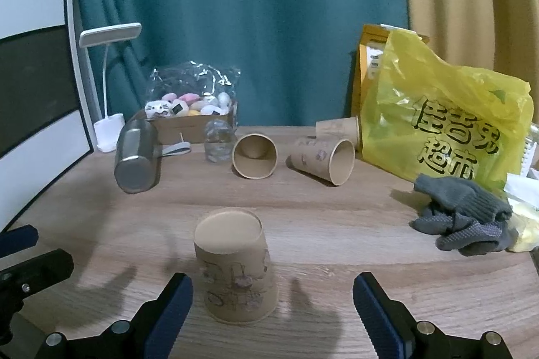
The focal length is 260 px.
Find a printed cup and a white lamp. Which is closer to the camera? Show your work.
Printed cup: pixel (328, 158), depth: about 34.8 cm
White lamp: pixel (108, 129), depth: about 55.8 cm
Comparison: 34.8 < 55.8
Closer to the camera: printed cup
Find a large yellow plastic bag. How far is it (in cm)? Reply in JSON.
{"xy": [435, 118], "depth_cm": 34.8}
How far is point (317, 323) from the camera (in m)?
0.205
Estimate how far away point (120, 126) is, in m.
0.583
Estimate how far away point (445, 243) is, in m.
0.252
